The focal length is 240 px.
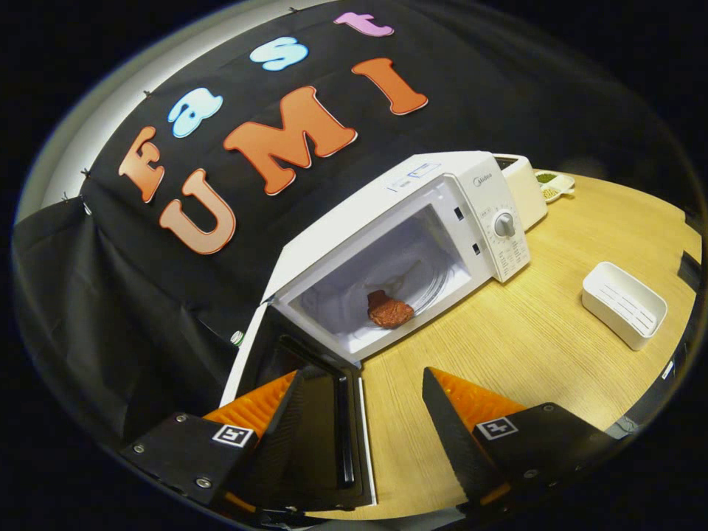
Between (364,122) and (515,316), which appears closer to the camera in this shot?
(515,316)

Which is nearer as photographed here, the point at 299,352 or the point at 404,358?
the point at 299,352

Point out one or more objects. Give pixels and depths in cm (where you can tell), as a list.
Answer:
- wooden table [542, 347]: 24.5 cm
- white rectangular tray [623, 304]
- white microwave [394, 222]: 30.1 cm

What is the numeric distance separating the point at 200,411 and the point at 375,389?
719 mm

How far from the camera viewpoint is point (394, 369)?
383mm

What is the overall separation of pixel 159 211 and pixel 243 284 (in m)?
0.477

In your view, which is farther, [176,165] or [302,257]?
[176,165]

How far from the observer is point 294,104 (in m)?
0.567

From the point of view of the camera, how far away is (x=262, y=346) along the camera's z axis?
10.04 inches

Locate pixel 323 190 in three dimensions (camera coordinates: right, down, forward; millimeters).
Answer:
(-96, -271, 725)

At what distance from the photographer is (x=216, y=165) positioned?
2.065 ft

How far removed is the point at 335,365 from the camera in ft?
1.216

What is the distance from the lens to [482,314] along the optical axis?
1.177 ft

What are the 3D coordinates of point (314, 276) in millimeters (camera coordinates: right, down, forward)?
(-52, 17, 318)

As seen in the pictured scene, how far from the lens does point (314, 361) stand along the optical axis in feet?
1.093

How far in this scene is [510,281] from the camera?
366 millimetres

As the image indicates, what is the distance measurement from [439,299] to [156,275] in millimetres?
1019

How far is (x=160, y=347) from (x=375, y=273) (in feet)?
2.703
